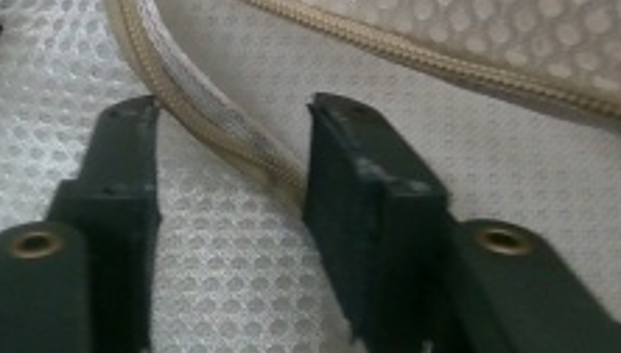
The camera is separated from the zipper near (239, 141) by 10 cm.
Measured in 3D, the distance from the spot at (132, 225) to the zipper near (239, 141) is 4 cm.
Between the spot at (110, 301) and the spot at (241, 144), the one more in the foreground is the spot at (110, 301).
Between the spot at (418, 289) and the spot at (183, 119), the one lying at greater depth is the spot at (183, 119).
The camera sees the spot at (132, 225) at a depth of 7 cm.
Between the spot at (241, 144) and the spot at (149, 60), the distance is 2 cm.
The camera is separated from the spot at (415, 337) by 8 cm.
